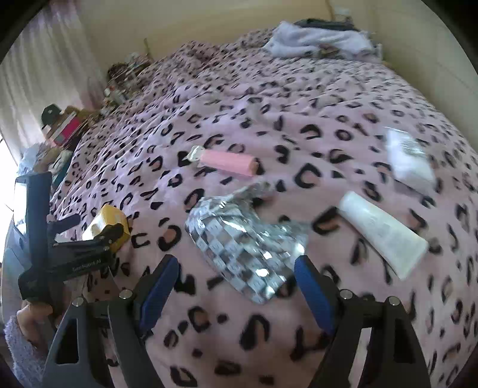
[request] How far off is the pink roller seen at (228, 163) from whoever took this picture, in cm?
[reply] 23.6
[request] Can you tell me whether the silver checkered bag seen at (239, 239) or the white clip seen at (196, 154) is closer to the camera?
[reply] silver checkered bag
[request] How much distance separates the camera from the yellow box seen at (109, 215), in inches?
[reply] 8.6
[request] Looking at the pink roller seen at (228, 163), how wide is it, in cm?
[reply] 2.7
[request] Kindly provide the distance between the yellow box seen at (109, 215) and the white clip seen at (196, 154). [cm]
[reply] 15.8
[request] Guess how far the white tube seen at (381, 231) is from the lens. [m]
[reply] 0.129
